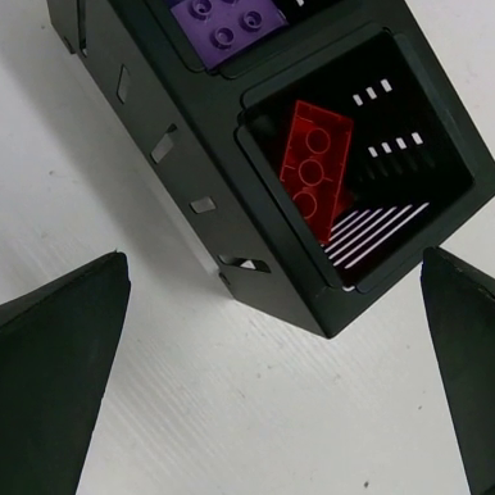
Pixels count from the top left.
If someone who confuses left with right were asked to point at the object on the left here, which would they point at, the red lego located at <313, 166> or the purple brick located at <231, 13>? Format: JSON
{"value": "the red lego"}

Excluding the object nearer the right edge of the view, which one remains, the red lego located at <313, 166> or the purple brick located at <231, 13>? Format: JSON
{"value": "the purple brick"}

